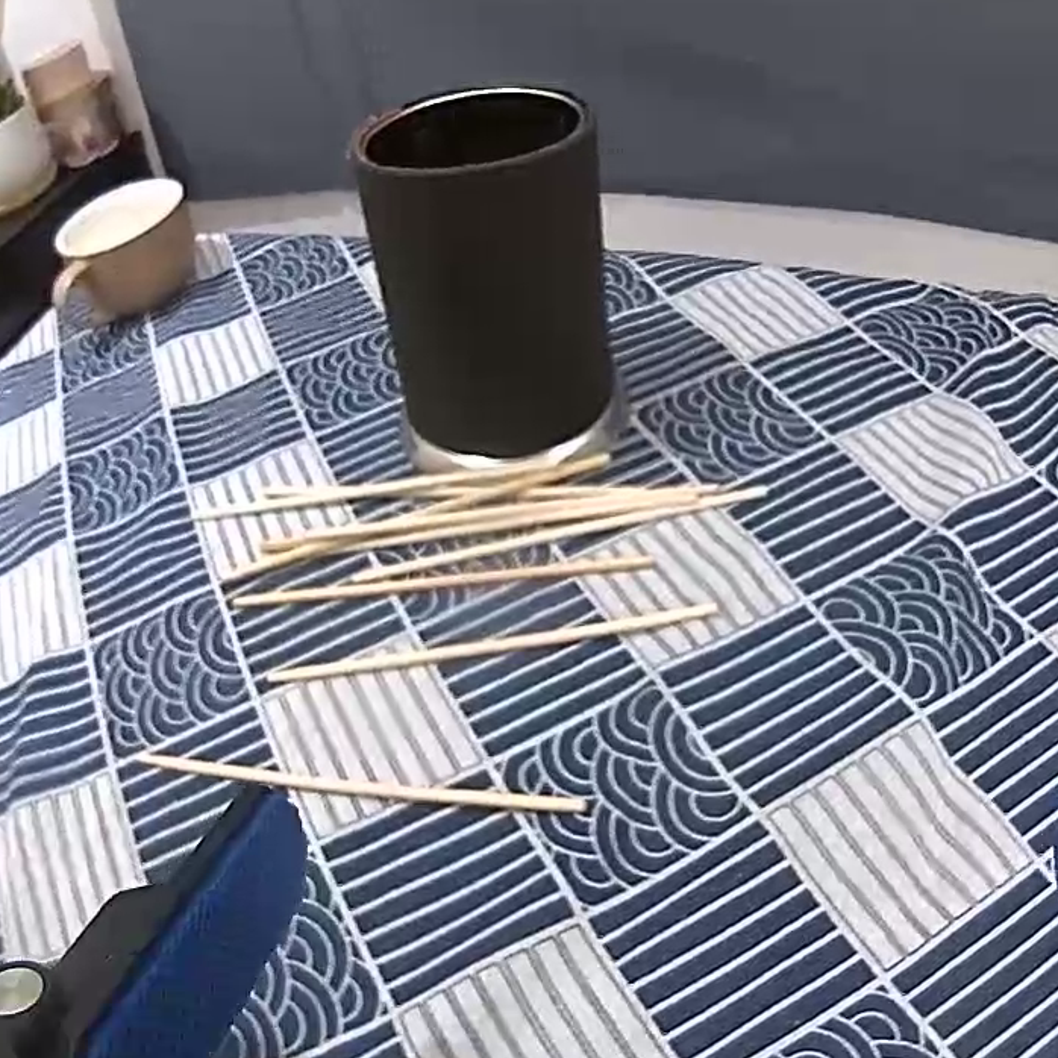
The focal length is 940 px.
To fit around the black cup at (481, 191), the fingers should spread 9.7 centimetres.
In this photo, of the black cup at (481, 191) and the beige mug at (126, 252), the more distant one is the beige mug.
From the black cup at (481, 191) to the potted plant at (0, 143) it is 51.7 centimetres.
